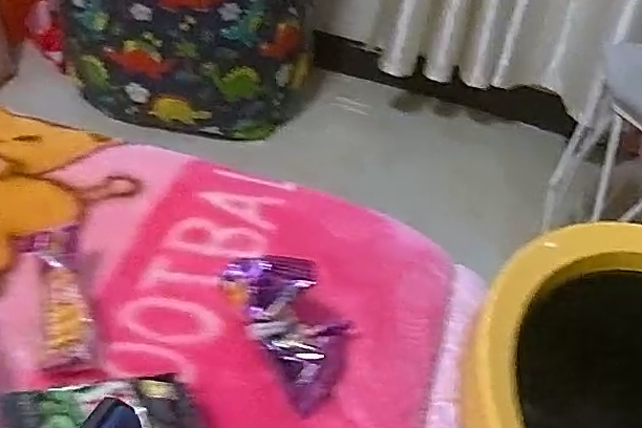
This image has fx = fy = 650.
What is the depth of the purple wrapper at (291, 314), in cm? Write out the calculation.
Physical span ~ 6.8 cm
Endpoints: (255, 256), (335, 386)
Span in pixels = sqrt((335 - 255)**2 + (386 - 256)**2) = 153 px
Depth = focal length * physical span / span in pixels = 650 * 6.8 / 153 = 28.9 cm
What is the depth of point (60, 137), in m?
0.359
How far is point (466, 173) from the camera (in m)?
1.355
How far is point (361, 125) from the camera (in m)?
1.407
